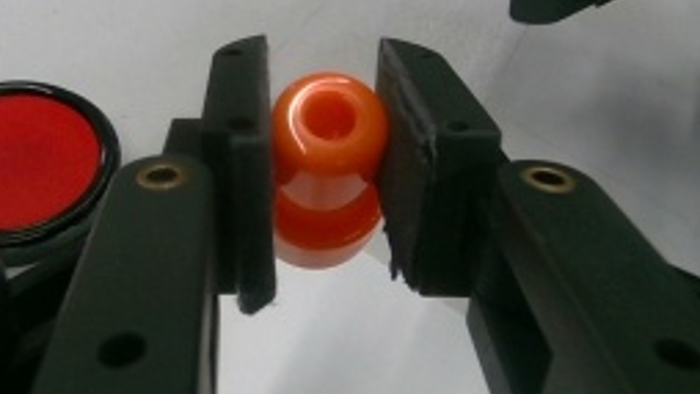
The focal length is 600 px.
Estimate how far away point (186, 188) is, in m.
0.077
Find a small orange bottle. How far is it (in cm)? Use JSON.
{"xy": [326, 111], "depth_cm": 10.6}
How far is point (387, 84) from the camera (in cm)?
10.8
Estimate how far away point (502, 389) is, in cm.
7.5
